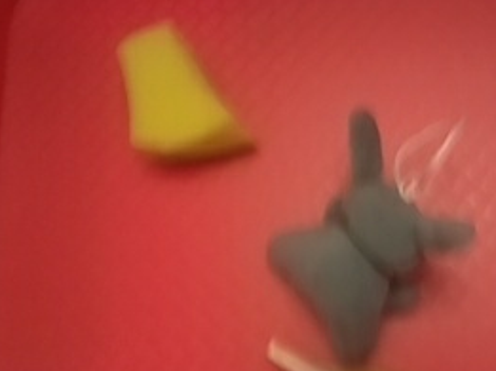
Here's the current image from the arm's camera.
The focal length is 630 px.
required jaw opening for the sponge (cm) = 3.8
the sponge camera depth (cm) = 25.3
